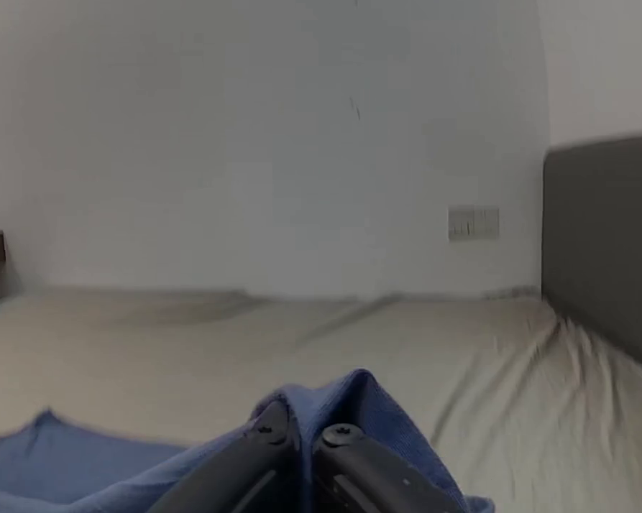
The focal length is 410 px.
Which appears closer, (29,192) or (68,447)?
(68,447)

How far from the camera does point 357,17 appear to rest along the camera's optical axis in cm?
123.4

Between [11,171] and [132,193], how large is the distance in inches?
27.97

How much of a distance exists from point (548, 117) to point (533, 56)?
0.223 m

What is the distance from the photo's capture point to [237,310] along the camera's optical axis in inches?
50.06

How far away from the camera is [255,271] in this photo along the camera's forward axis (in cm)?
142.9

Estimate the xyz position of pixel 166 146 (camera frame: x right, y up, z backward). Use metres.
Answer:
(-0.566, 0.397, -1.384)

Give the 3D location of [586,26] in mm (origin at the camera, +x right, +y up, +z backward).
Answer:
(763, 643, -878)

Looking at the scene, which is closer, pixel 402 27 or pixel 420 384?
pixel 420 384

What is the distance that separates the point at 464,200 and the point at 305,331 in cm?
68.2

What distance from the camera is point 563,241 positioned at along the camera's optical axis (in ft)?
3.571

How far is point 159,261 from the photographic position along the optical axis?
146.5 centimetres

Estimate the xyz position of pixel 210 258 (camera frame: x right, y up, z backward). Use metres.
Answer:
(-0.400, -0.009, -1.440)

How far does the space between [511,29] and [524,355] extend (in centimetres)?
108.5

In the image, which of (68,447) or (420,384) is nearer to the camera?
(68,447)

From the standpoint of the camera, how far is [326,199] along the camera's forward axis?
4.448ft

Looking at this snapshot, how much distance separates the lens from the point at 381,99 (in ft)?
4.186

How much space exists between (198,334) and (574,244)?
107.6 cm

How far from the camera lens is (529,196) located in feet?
4.154

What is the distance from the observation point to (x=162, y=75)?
1339mm

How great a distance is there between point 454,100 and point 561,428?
106.0 centimetres

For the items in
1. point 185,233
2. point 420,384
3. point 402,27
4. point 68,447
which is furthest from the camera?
point 185,233

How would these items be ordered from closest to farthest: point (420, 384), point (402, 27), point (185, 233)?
point (420, 384)
point (402, 27)
point (185, 233)
